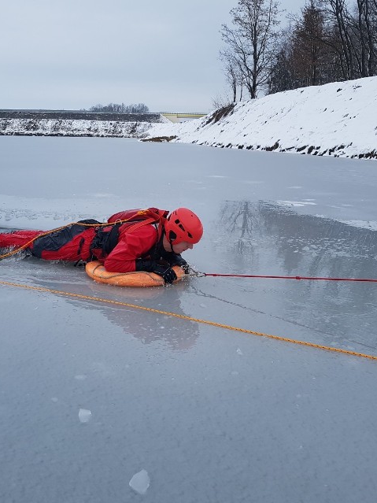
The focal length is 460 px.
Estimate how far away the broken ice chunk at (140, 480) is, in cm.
147.1
